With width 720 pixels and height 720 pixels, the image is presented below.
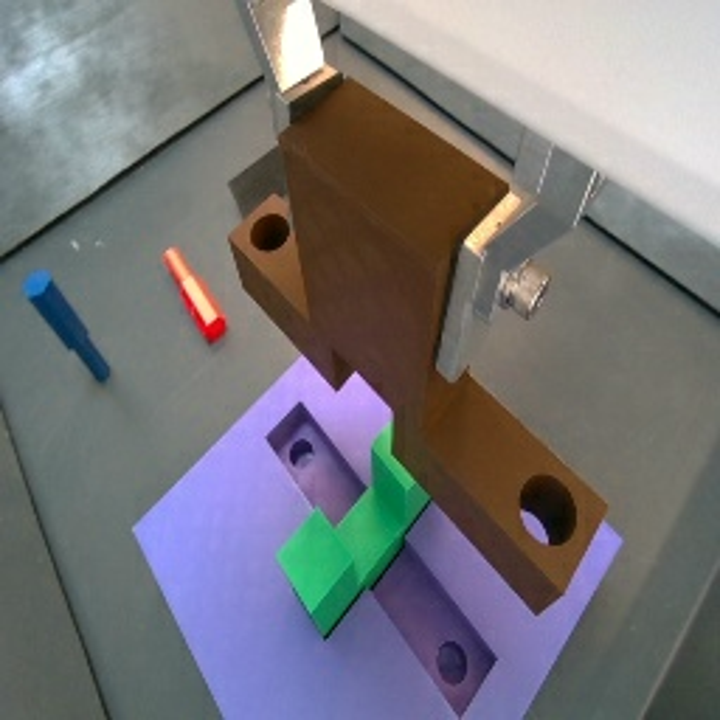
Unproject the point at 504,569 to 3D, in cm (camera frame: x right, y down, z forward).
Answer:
(6.2, 6.3, 17.8)

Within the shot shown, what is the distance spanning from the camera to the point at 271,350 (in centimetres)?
42.3

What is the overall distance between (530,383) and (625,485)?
0.094m

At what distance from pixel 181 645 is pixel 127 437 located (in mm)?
150

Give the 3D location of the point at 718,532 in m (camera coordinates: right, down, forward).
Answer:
(0.273, 0.095, 0.325)

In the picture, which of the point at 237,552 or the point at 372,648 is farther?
the point at 237,552

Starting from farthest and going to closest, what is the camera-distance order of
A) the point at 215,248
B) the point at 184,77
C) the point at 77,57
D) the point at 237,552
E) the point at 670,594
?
the point at 184,77 → the point at 77,57 → the point at 215,248 → the point at 670,594 → the point at 237,552

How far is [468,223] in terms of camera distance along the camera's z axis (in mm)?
122

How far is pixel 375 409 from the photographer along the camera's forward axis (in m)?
0.327

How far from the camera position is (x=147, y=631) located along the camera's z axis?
0.324 meters

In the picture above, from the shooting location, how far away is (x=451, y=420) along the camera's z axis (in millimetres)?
182

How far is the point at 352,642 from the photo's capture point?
0.863 ft

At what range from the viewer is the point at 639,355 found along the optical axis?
0.391 m

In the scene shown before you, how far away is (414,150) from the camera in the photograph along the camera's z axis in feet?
0.448

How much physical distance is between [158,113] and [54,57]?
114mm

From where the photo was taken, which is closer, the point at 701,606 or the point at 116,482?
the point at 701,606

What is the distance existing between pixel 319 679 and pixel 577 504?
171 millimetres

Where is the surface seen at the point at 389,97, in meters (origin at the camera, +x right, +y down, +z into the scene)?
(0.050, -0.264, 0.579)

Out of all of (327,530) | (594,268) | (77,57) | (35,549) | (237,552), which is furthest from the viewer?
(77,57)

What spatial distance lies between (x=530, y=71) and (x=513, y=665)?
0.259 m

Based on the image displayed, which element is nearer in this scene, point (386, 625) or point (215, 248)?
point (386, 625)

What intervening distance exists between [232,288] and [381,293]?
346mm

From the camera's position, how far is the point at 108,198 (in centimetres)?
53.4
